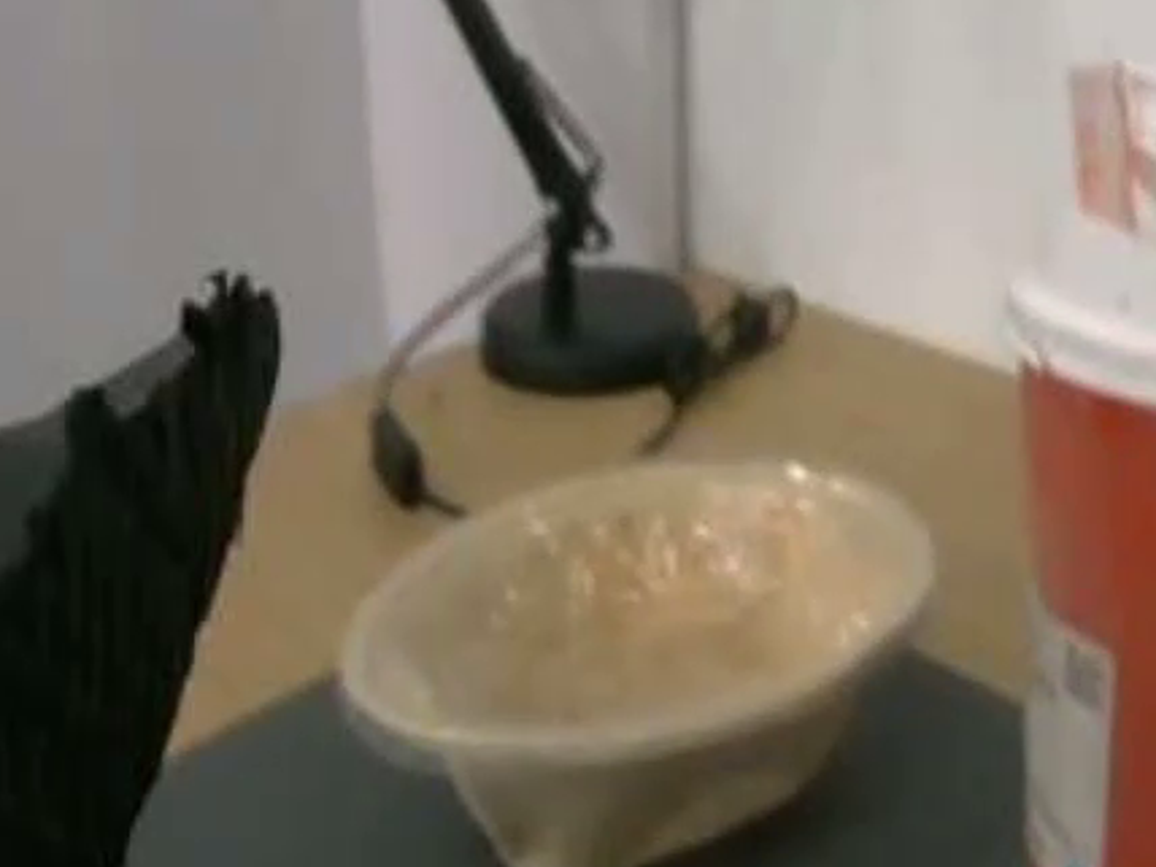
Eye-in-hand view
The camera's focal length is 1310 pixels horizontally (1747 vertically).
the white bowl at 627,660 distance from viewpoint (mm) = 486
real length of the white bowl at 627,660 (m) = 0.191
